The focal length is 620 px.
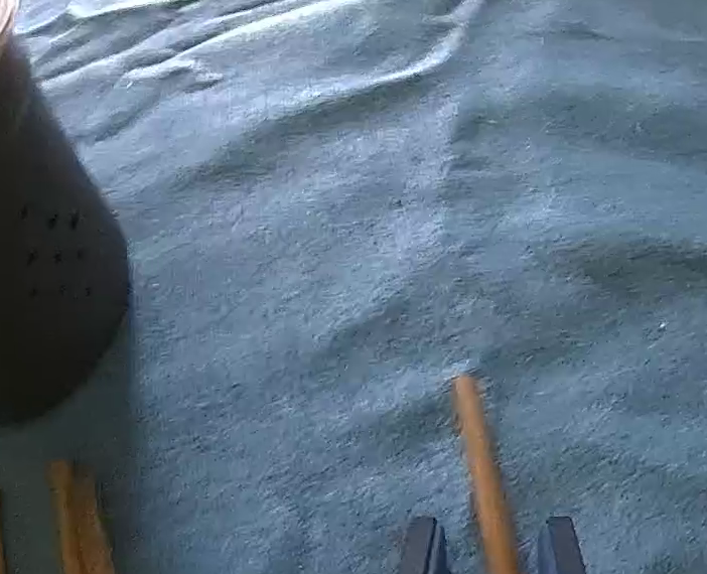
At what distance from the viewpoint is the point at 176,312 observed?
0.16 m

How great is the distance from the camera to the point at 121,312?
16.2cm

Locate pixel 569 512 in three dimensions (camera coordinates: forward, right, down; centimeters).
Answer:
(12.2, 4.6, 4.9)

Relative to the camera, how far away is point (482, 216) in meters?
0.17

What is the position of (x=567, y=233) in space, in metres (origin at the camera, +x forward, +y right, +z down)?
(0.159, 0.057, -0.015)

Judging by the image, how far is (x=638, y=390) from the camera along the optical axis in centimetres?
13.4

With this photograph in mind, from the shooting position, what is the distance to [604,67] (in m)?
0.19

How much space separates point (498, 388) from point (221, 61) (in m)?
0.16

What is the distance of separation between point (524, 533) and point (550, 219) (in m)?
0.09

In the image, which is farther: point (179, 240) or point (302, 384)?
point (179, 240)

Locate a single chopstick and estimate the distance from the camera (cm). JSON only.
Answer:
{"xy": [499, 543], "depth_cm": 11.9}

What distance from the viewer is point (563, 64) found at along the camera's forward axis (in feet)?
0.64

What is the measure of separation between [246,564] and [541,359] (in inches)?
3.29

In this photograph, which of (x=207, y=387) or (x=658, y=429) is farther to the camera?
(x=207, y=387)

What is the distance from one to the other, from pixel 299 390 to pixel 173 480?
0.124ft

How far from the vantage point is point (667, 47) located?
20.0cm

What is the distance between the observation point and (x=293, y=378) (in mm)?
148

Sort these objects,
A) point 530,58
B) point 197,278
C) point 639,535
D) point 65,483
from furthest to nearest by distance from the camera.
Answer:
point 530,58
point 197,278
point 65,483
point 639,535
